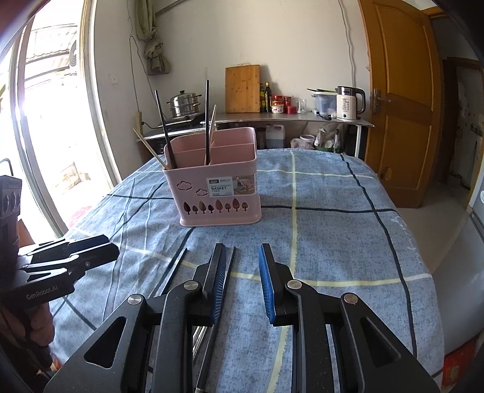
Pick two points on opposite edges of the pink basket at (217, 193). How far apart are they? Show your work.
Actual size ≈ 13.4 cm
Edge pixels: (167, 181), (255, 174)
Size in the image = √((255 − 167)² + (181 − 174)²) = 88 px
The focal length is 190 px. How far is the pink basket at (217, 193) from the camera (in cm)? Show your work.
Depth = focal length × actual size ÷ size in the image = 190 × 13.4 ÷ 88 = 28.9 cm
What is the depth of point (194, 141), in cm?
32.3
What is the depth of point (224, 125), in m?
1.338
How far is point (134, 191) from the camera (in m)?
0.450
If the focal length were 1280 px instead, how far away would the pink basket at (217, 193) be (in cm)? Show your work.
Depth = focal length × actual size ÷ size in the image = 1280 × 13.4 ÷ 88 = 194.9 cm
